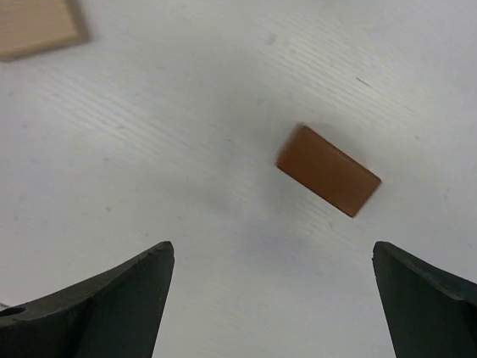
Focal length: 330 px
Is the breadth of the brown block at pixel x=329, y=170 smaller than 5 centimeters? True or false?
true
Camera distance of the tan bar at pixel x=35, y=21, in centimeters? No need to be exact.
approx. 19 centimeters
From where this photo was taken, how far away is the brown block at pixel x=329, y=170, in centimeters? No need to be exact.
approx. 19 centimeters
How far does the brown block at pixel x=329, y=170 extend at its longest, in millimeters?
approx. 59 millimeters
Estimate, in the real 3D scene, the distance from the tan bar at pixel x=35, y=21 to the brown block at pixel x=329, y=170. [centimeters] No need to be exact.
approx. 19 centimeters
